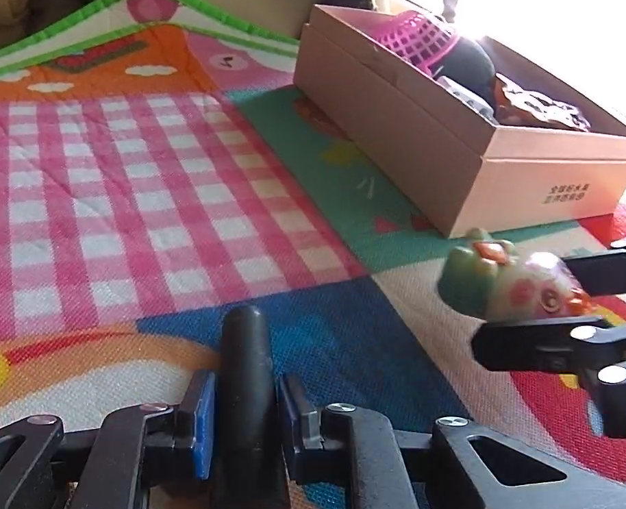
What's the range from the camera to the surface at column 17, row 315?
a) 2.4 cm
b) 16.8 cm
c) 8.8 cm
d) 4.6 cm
b
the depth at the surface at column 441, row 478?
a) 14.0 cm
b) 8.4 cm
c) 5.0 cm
b
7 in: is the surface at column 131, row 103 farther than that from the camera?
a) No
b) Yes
b
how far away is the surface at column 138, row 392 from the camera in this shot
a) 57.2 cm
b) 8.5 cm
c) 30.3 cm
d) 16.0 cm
d
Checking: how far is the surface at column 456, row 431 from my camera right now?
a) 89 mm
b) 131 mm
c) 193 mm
a
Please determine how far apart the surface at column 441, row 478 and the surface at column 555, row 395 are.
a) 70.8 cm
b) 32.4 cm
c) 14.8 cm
c
